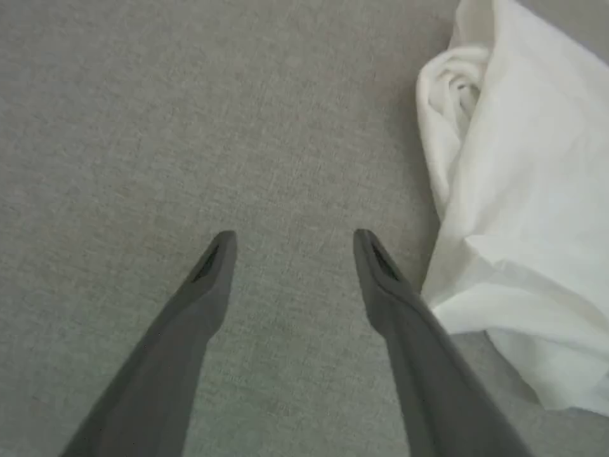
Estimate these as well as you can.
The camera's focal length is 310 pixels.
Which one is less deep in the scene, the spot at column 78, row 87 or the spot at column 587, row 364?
That would be the spot at column 78, row 87.

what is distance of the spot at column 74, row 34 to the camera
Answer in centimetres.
Close to 14.0 centimeters.

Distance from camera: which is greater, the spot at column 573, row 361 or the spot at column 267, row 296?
The spot at column 573, row 361, by depth.

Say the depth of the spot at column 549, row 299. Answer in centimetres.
Close to 16.9 centimeters.

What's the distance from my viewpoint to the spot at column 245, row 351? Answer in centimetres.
13.4 centimeters, roughly.

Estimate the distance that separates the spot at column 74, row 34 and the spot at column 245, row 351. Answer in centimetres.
17.4 centimeters

